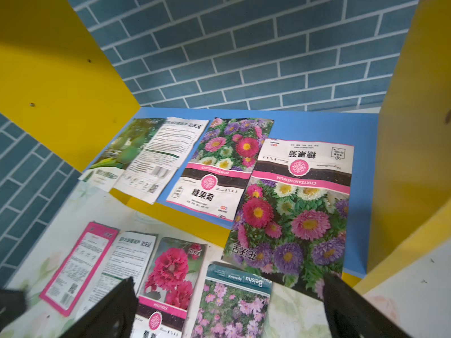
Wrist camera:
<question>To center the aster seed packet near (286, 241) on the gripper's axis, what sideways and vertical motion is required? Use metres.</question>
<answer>Right by 0.064m, down by 0.059m.</answer>
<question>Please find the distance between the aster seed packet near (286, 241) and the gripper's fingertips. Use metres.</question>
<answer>Around 0.123m.</answer>
